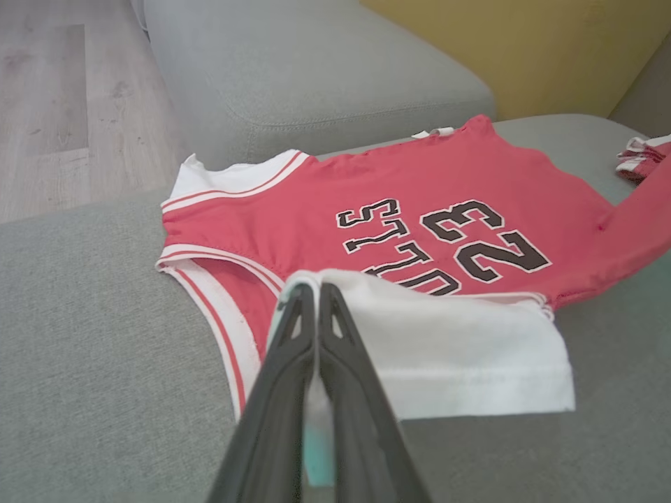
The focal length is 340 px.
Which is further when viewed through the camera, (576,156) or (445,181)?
(576,156)

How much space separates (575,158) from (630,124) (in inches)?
21.82

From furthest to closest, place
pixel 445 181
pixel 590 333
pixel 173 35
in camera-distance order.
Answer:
pixel 173 35
pixel 445 181
pixel 590 333

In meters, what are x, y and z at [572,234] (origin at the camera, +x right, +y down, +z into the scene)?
(0.219, -0.016, 0.325)

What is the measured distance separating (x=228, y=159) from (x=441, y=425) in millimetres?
480

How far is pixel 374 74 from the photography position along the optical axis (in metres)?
0.613

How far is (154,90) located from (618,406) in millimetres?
1485

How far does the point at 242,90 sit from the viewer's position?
543 millimetres

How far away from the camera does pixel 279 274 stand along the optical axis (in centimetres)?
24.9

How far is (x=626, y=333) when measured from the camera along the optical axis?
0.263 meters

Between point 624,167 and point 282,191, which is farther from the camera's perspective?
point 624,167

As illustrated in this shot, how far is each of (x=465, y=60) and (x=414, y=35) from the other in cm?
14.9

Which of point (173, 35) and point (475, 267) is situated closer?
point (475, 267)

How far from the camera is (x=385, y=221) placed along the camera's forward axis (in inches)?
12.10

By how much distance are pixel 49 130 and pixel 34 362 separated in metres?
1.126

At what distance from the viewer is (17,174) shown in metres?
0.831

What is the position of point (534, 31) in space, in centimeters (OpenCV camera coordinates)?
(37.2, -41.3, 66.1)

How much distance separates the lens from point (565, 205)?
0.356m

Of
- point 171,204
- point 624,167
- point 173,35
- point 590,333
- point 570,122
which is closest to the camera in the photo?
point 590,333

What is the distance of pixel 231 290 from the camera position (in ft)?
0.786

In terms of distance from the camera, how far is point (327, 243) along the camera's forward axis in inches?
11.04

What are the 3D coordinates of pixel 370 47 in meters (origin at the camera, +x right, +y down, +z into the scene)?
(0.066, -0.397, 0.681)
